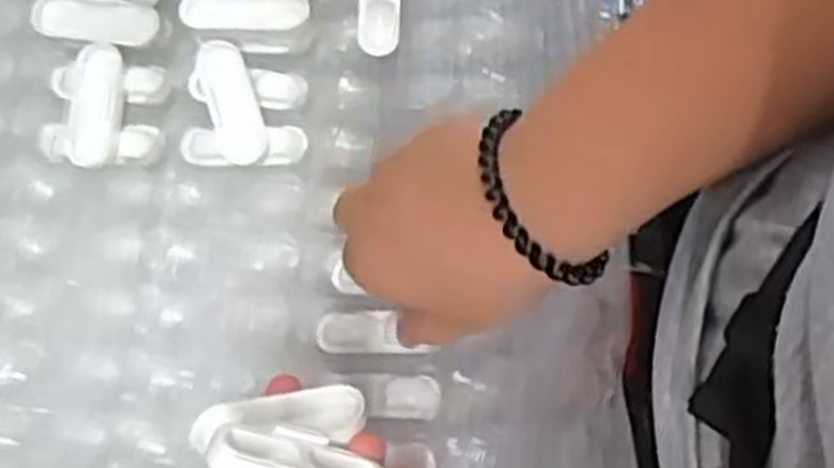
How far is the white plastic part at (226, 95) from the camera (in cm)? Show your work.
Edges: (209, 41), (250, 165)
True size ≈ 6.8 cm
Apparent size = sqrt((250 - 209)^2 + (165 - 41)^2) = 131 px
Focal length ≈ 1030 px
Depth = focal length * true size / apparent size = 1030 * 6.8 / 131 = 53.5 cm
